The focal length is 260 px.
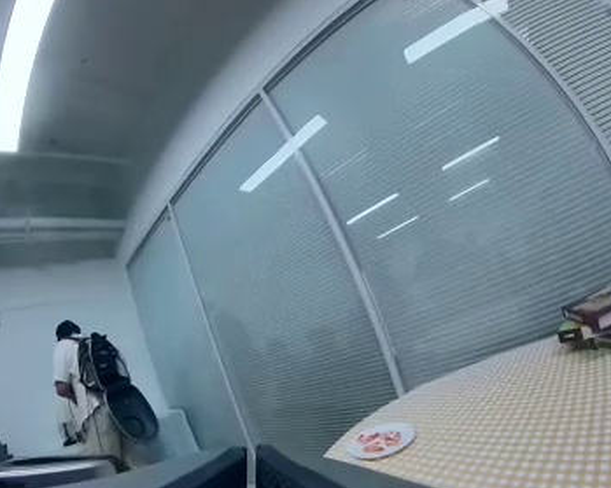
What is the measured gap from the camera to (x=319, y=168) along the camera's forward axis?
132.1 cm

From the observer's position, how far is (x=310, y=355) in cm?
125.9

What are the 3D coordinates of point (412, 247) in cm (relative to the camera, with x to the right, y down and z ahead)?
(42.5, 0.3, 107.4)

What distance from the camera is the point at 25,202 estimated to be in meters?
1.844

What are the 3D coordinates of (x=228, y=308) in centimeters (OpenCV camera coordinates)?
(-48.2, 39.8, 158.7)

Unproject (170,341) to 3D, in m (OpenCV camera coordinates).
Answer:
(-1.134, 0.794, 1.934)

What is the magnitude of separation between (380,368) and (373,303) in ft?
0.941

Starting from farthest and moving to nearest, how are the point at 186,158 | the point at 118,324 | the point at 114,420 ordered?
the point at 118,324 > the point at 186,158 > the point at 114,420

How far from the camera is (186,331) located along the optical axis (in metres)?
1.812

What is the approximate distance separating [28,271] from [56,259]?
325mm

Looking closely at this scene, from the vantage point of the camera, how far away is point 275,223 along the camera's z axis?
1433mm

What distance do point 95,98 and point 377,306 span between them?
284.6 centimetres

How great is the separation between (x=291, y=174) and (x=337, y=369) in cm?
100.3

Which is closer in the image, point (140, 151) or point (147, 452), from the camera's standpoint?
point (147, 452)

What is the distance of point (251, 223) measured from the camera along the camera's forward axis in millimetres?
1527

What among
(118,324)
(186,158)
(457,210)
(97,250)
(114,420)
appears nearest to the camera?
(457,210)

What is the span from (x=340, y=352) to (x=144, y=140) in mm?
2469

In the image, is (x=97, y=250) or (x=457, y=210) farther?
(x=97, y=250)

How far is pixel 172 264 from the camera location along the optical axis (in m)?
1.946

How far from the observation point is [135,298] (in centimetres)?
230.6

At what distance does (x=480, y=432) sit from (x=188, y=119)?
7.603ft

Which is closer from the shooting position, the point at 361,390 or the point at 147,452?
the point at 361,390

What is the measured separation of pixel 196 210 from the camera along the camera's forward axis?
1.802 meters
